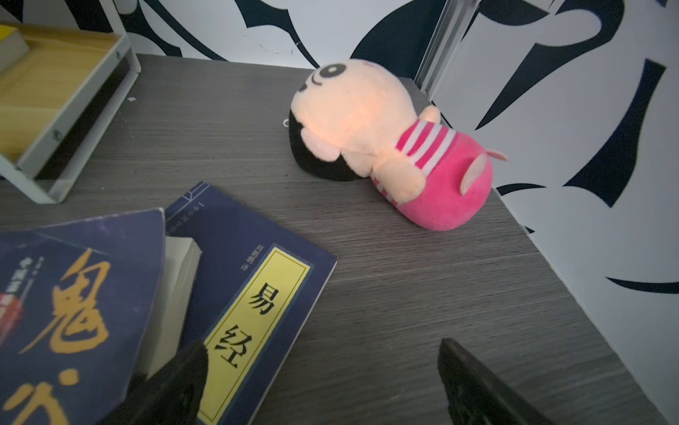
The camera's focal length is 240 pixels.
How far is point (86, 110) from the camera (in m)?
0.237
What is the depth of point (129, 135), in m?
0.229
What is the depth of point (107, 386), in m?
0.096
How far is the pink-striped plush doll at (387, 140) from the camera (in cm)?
18.5
